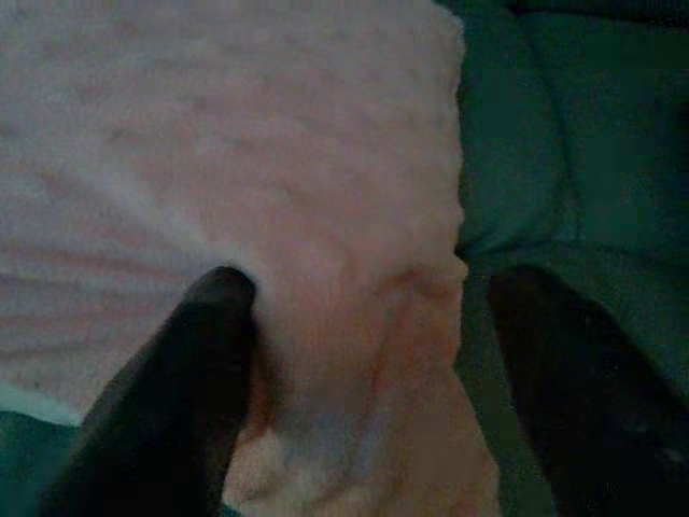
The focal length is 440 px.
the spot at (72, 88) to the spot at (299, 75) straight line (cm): 6.6
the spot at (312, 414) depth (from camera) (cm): 8.8
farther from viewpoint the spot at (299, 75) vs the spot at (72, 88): spot at (299, 75)
